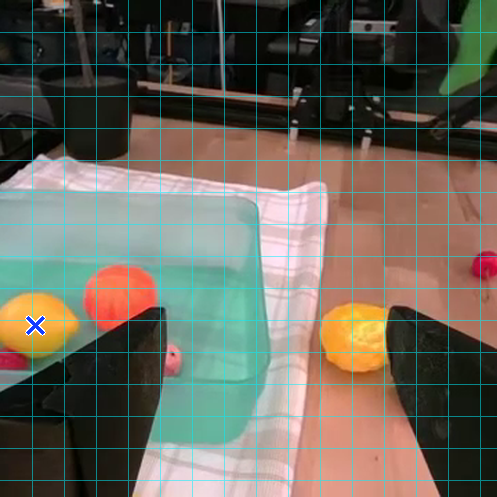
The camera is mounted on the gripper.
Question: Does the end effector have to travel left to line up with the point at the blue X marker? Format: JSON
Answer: {"answer": true}

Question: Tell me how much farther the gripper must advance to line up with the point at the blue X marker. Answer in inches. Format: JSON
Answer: {"answer_in": 6.0}

